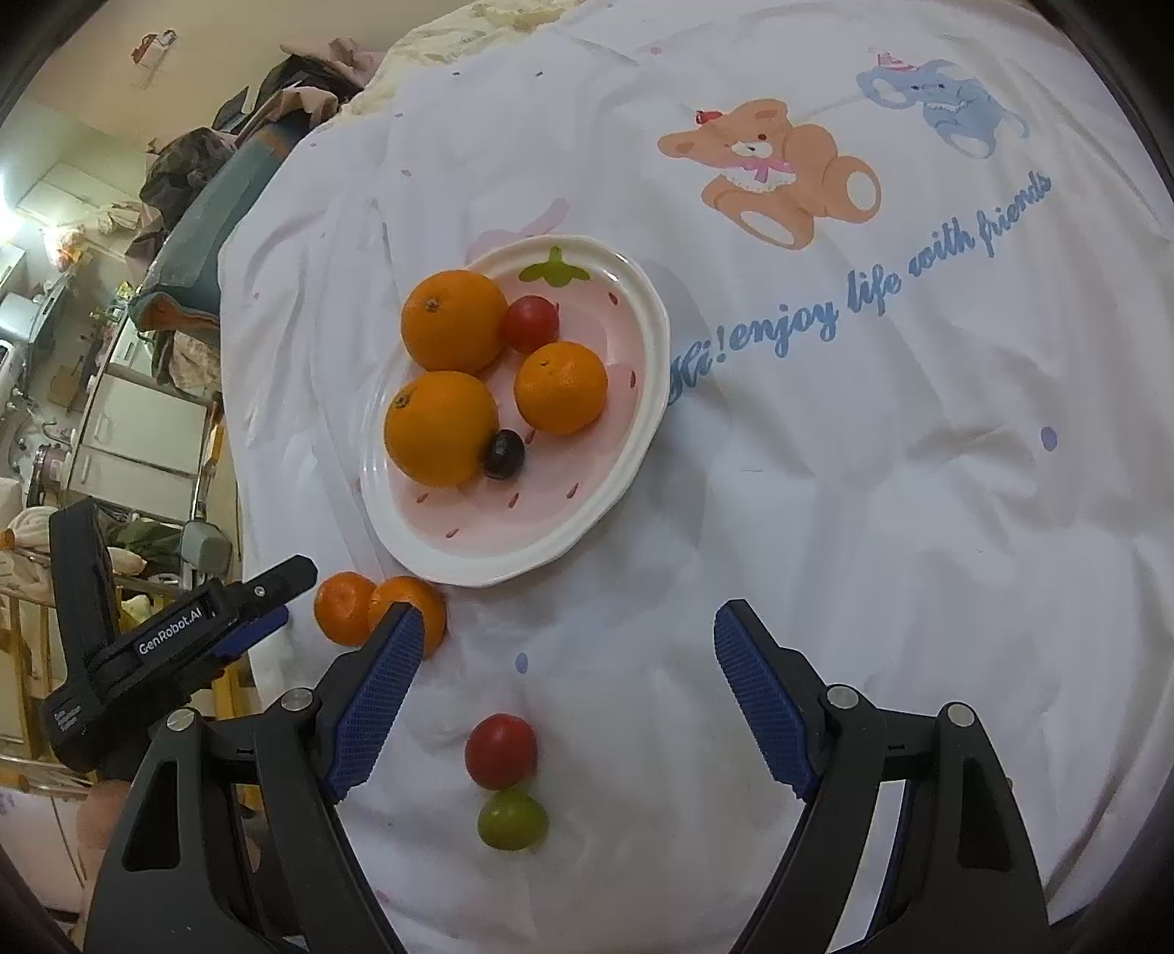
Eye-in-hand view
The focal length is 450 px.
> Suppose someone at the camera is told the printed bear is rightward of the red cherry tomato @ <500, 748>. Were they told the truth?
yes
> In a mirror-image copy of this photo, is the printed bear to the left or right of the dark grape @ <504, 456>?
left
